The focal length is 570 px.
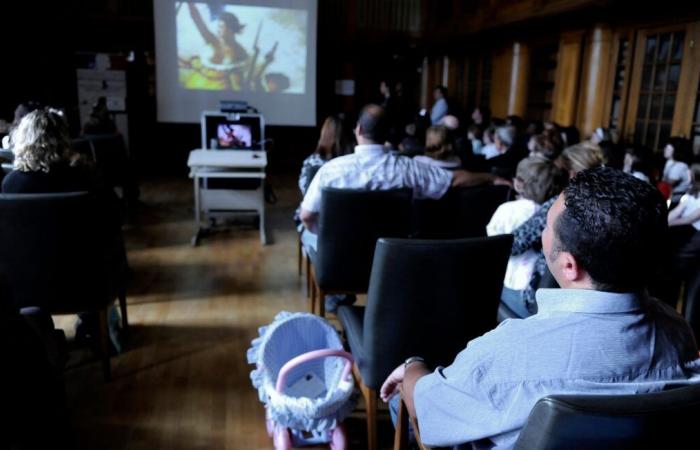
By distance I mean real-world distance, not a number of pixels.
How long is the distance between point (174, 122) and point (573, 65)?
5.35 m

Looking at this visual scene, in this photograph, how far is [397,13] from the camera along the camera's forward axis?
10.1 m

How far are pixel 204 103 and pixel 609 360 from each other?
783cm

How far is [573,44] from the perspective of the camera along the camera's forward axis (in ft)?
21.5

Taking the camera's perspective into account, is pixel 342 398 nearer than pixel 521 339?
No

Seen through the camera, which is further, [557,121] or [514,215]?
[557,121]

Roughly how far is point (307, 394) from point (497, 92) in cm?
719

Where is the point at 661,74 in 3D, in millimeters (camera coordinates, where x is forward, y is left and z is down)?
(5441, -2983, -1441)

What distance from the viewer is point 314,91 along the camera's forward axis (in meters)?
8.17

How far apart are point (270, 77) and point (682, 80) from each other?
5.21m

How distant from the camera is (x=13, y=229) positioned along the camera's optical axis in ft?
7.45

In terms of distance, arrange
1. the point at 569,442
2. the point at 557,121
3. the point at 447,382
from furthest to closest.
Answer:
the point at 557,121 > the point at 447,382 > the point at 569,442

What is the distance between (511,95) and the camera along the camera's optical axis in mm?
8023

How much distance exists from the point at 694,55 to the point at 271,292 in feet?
13.8

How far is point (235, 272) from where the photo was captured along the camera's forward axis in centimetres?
421

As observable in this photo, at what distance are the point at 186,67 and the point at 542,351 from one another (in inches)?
308

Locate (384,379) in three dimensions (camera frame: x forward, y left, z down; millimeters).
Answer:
(1940, -118, 528)

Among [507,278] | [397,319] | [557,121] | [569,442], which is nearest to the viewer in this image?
[569,442]

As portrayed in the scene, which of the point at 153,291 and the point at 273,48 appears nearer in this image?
the point at 153,291

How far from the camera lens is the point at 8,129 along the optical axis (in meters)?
3.73

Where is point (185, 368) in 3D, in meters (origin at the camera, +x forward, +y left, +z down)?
(2.78, 0.81, 0.70)

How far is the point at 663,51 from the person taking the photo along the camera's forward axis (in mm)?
5402

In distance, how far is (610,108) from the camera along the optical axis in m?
6.13
